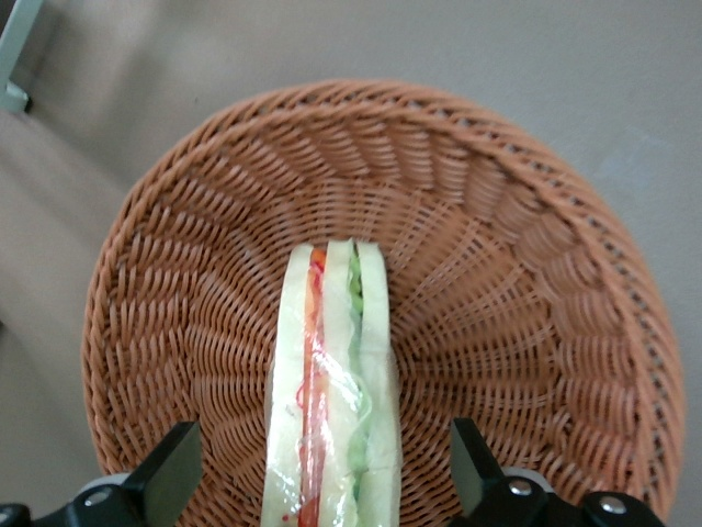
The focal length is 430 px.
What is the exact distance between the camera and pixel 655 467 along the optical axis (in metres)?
0.173

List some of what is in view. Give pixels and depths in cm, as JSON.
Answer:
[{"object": "sandwich", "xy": [329, 396], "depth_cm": 17.0}]

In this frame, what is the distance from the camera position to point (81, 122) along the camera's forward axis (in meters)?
0.298

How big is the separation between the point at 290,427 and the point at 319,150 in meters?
0.137

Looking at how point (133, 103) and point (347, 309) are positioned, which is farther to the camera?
point (133, 103)

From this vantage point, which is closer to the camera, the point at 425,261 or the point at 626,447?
the point at 626,447

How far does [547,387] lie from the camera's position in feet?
0.726

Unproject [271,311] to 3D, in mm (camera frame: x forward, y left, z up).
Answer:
(253, 49, -25)

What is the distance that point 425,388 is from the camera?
0.789 ft

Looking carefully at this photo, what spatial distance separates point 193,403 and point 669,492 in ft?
0.835

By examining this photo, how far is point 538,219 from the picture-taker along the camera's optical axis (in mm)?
189

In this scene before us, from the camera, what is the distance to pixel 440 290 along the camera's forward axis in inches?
9.09

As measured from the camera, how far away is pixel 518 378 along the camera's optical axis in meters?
0.225

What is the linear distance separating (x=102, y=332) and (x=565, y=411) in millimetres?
253

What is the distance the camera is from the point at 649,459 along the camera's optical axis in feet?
0.567

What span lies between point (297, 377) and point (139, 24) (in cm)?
26.1

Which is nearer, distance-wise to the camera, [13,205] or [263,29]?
[263,29]

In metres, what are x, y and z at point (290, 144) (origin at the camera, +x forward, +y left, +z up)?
(0.217, 0.033, 0.064)
